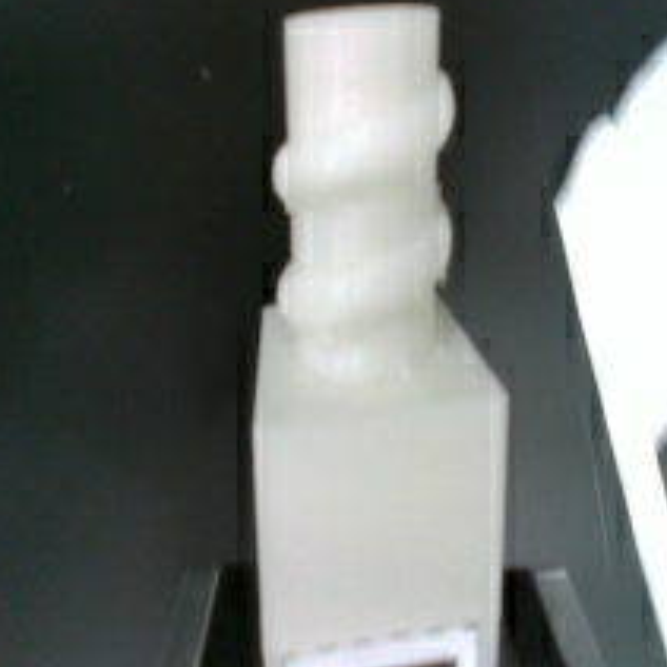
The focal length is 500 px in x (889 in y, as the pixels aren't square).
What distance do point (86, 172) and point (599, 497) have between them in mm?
125

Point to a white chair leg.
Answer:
[371,412]

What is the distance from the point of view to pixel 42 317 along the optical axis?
0.092 metres

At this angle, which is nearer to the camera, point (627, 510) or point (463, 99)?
point (463, 99)

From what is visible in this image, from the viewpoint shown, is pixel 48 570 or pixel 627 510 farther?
pixel 627 510

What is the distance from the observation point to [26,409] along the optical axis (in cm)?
9.3

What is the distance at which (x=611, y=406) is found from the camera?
125 millimetres

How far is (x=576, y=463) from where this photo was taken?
0.408 ft

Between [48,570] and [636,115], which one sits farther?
[636,115]

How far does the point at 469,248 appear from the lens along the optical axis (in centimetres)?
11.2

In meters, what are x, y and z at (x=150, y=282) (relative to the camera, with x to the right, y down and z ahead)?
(-0.035, -0.005, 0.096)

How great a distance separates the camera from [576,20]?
113mm

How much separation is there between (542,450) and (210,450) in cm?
7.9

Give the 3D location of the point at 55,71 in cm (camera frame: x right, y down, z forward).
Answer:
(-4.9, -2.6, 9.0)

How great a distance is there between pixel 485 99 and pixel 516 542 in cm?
6.0

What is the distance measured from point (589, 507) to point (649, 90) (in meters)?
0.059

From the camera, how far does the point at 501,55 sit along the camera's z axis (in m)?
0.109

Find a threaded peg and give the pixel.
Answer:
[368, 169]

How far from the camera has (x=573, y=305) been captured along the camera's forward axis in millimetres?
120
